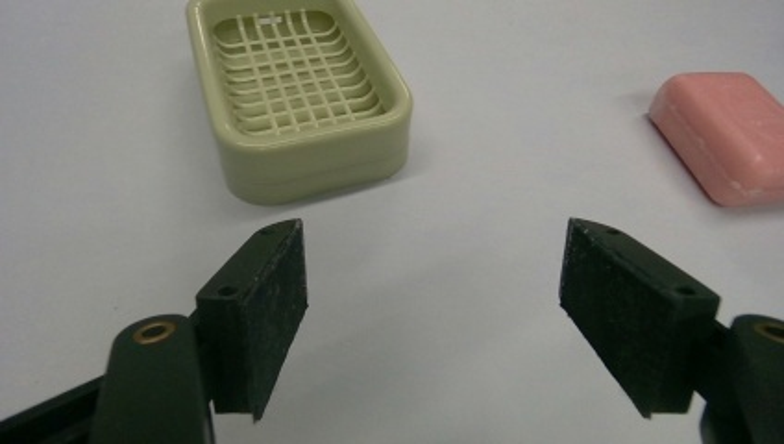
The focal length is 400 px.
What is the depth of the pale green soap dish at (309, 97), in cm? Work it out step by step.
Physical size ≈ 8.3 cm
Edges: (207, 109), (390, 64)
Size in pixels = √((390 − 207)² + (109 − 64)²) = 188 px
Depth = focal length × physical size / size in pixels = 400 × 8.3 / 188 = 17.7 cm
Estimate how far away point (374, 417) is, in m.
0.131
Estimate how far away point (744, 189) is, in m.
0.186
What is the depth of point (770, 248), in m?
0.190
